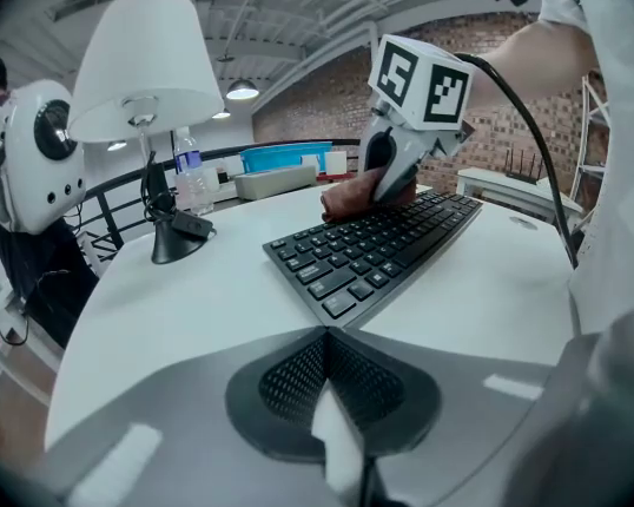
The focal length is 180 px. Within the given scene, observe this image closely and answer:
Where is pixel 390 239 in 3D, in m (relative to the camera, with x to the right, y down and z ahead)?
(0.082, -0.015, 0.188)

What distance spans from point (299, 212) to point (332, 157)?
0.457 meters

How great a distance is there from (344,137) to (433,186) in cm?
156.4

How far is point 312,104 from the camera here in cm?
265.0

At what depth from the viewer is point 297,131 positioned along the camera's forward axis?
3.255 metres

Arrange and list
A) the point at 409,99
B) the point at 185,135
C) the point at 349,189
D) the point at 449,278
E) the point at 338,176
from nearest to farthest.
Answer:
1. the point at 409,99
2. the point at 449,278
3. the point at 349,189
4. the point at 185,135
5. the point at 338,176

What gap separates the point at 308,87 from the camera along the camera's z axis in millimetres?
2574

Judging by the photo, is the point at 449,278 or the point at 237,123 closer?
the point at 449,278

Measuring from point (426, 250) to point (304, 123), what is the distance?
3.864m

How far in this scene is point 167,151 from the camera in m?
3.105

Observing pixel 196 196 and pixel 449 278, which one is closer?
pixel 449 278

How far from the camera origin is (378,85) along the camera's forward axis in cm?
13.3

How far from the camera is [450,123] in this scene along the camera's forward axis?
0.117m

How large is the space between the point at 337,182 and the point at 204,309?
1.974 feet

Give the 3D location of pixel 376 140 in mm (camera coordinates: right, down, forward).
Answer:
(80, -151, 204)

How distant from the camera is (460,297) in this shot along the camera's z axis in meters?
0.128

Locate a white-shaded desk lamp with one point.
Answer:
[145,63]

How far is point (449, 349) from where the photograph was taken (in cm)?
9.5
